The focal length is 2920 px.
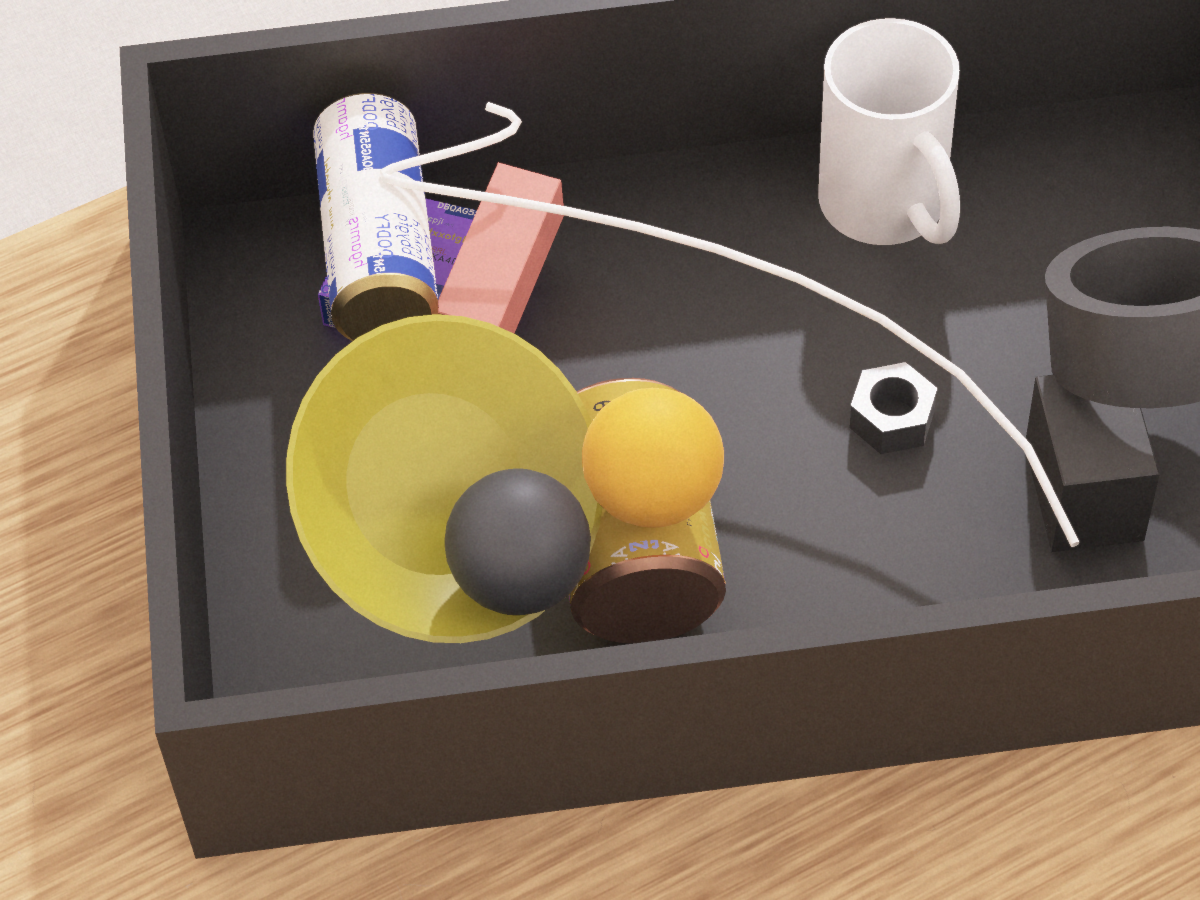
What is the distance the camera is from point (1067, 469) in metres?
1.384

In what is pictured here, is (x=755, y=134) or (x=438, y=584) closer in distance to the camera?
(x=438, y=584)

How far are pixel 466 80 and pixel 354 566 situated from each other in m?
0.308

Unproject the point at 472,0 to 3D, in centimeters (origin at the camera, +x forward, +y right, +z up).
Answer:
(273.0, -11.9, 42.0)

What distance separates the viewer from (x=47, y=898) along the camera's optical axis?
1344mm

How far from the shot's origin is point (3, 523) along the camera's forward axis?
1462 mm

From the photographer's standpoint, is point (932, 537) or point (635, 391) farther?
point (932, 537)

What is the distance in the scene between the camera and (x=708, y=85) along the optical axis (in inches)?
60.74

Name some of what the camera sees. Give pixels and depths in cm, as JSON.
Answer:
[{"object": "block", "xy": [503, 251], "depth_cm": 146.4}, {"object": "nut", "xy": [896, 389], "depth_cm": 147.6}]

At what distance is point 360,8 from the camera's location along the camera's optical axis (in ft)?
8.951

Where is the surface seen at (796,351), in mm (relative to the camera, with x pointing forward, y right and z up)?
(1503, 101, 51)

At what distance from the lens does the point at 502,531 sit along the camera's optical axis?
1.298m

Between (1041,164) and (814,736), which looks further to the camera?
(1041,164)

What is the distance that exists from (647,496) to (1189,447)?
1.022 ft

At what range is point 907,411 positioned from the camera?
1480 millimetres

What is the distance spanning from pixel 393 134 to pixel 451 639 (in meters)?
0.289

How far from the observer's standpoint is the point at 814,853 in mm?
1345

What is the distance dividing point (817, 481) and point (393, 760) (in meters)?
0.282
